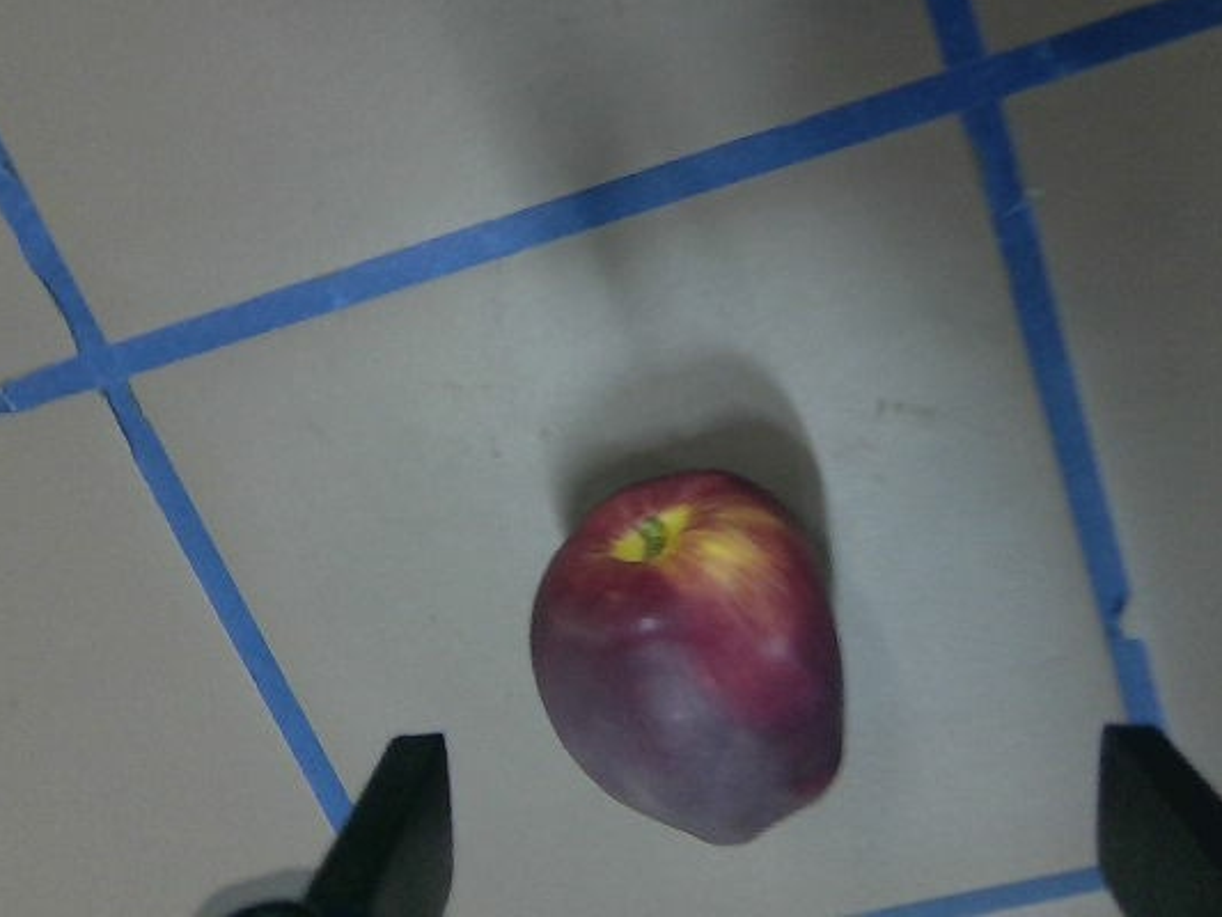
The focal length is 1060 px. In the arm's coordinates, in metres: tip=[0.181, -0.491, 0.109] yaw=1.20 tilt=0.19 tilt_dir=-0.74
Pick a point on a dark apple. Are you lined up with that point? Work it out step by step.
Dark apple: at (686, 659)
Where the gripper would land: (765, 449)
Gap right in the picture ≈ -0.017 m
Gap up in the picture ≈ -0.027 m
Picture right, in the arm's axes = (cos(yaw), sin(yaw)) = (cos(1.20), sin(1.20)) = (0.362, 0.932)
Picture up, in the arm's axes = (-sin(yaw), cos(yaw)) = (-0.932, 0.362)
Move = gap right × picture right + gap up × picture up = -0.017 × (0.362, 0.932) + (-0.027) × (-0.932, 0.362) = (0.019, -0.026) m
New position = tip + move = (0.181, -0.491) + (0.019, -0.026) = (0.200, -0.517) m
Length of the move = √(0.019² + (-0.026)²) = 0.032 m
Lined up (within 0.02 m)? 0.032 ≥ 0.02, so no
